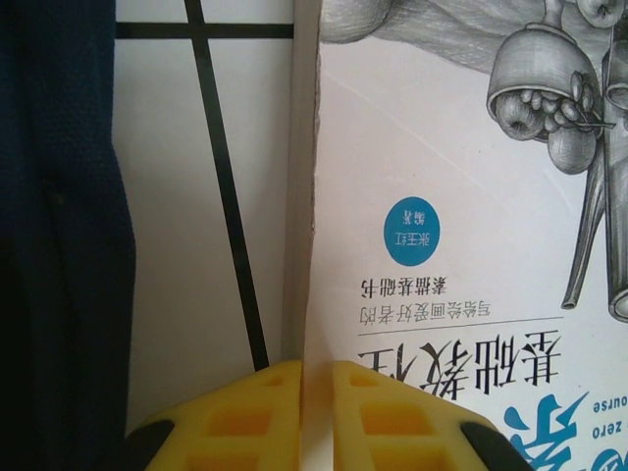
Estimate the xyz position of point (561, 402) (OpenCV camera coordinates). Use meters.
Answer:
(0.079, 0.052, 0.121)

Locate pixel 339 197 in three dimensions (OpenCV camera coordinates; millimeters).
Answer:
(6, -9, 90)

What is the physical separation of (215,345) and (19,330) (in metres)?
0.041

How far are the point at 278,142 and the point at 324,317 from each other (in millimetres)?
47

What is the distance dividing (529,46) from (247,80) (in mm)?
82

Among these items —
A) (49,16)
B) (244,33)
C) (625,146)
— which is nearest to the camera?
(49,16)

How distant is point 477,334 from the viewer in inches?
4.19

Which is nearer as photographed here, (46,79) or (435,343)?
(46,79)

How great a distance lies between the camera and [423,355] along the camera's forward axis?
10.0cm

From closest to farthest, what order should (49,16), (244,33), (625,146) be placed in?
(49,16) → (244,33) → (625,146)

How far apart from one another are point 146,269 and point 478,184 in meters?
0.088

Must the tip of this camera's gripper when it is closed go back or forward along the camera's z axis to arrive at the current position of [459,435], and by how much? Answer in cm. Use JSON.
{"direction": "back", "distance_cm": 3.3}

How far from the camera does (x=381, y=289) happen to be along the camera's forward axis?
95 millimetres

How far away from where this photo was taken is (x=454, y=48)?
4.00 inches

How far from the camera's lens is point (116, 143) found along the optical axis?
0.088m

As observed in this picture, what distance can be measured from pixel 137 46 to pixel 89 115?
22 mm

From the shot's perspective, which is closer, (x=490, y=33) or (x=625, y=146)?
(x=490, y=33)

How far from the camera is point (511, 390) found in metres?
0.112

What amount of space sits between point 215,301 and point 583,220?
115 millimetres

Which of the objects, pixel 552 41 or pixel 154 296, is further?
pixel 552 41

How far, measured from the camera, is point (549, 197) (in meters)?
0.116

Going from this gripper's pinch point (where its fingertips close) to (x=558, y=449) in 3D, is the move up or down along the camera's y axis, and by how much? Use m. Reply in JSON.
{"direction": "down", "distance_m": 0.032}

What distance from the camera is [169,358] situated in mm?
93

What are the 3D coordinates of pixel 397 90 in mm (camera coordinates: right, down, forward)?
(21, -36, 95)

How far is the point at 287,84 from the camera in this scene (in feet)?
0.338

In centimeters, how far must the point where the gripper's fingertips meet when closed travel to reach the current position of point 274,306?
2.2

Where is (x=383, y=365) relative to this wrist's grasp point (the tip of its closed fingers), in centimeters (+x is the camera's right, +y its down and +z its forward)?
(1.6, -0.3, 0.1)
